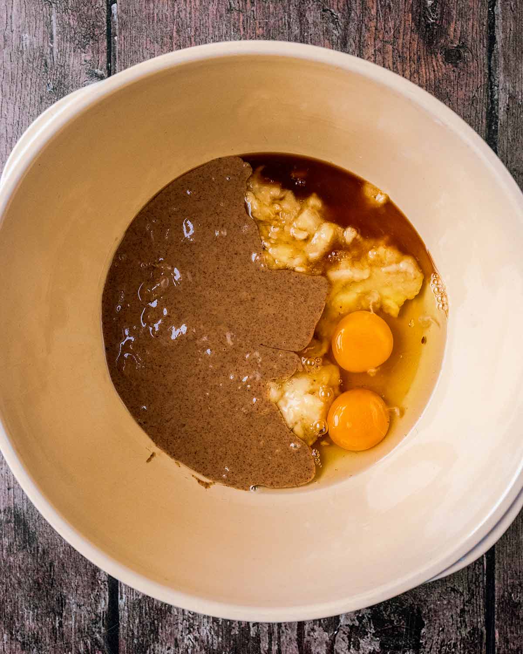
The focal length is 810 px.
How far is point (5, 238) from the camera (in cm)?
41.9
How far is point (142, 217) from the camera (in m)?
0.486
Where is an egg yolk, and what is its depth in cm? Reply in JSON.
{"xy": [361, 341], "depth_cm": 48.6}
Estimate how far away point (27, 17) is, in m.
0.471
